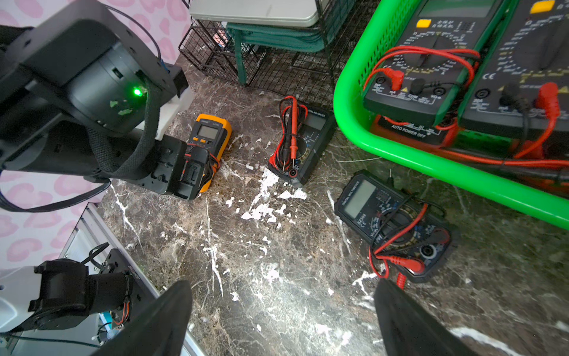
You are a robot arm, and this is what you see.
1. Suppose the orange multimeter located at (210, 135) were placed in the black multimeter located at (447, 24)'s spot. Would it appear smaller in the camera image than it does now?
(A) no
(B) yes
A
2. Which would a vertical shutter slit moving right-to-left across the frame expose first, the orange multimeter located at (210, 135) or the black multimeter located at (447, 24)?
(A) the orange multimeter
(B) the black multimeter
B
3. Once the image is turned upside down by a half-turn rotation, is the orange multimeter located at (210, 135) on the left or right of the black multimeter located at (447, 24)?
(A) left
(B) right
B
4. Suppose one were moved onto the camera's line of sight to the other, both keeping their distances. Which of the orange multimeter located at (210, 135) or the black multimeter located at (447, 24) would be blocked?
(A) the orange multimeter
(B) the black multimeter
A
